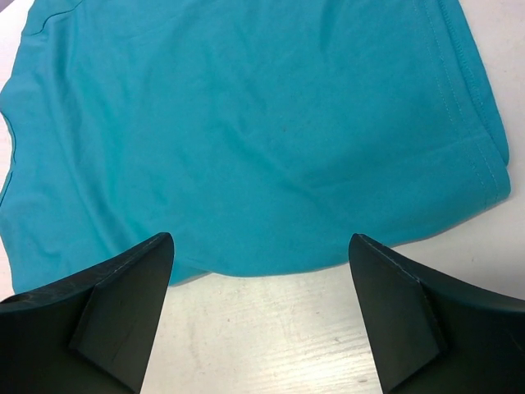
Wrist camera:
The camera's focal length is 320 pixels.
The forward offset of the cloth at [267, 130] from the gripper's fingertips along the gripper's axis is 16.2 centimetres.
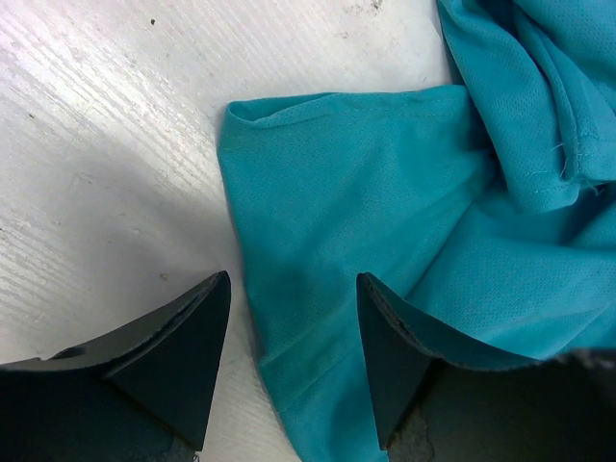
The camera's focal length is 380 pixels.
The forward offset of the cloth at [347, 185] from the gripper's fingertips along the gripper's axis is 4.2 centimetres.
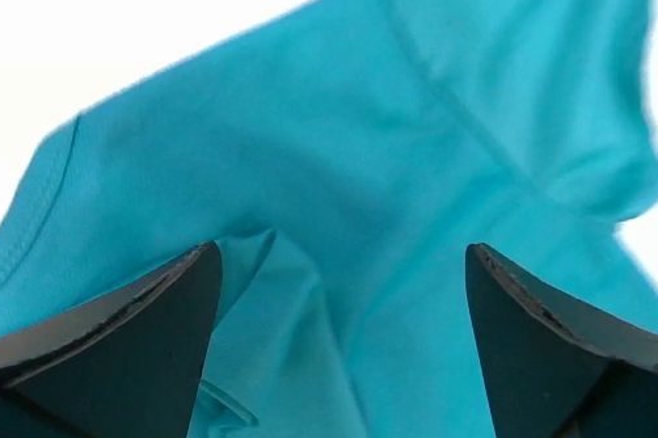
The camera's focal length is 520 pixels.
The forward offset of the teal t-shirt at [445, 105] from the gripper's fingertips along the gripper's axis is 9.5 centimetres.
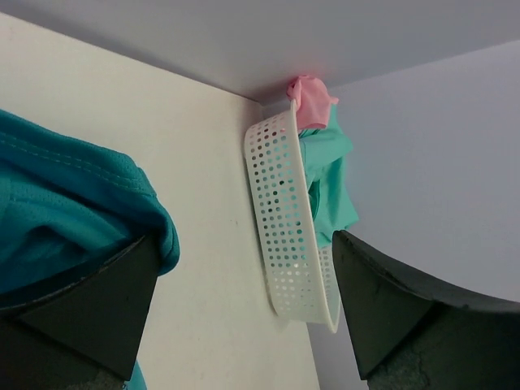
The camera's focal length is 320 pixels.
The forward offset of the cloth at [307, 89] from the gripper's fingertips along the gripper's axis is 34.1 centimetres.
